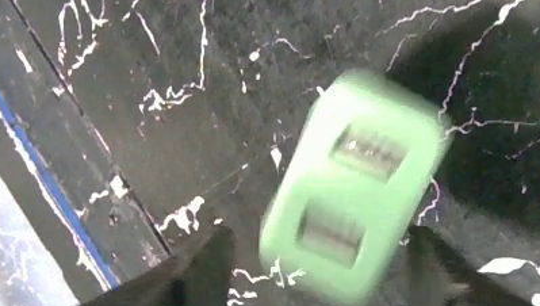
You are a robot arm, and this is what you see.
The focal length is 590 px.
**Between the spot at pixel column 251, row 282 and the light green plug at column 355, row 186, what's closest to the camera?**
light green plug at column 355, row 186

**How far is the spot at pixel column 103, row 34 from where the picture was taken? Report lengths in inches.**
9.6

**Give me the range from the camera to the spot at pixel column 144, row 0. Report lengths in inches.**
8.6

